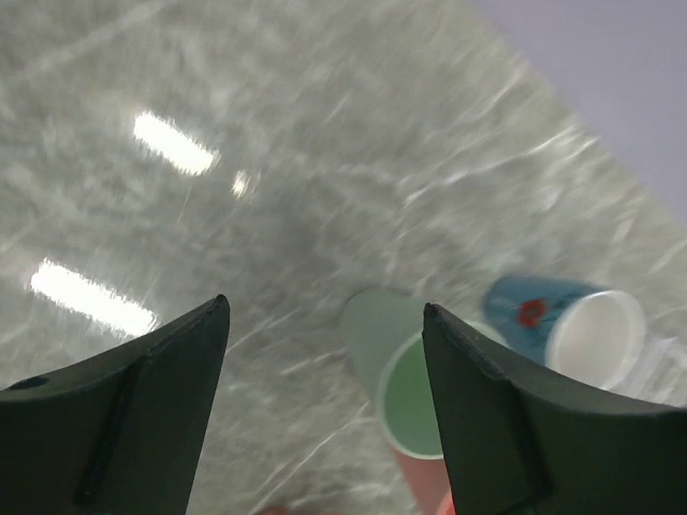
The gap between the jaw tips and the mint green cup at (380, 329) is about 5 in.
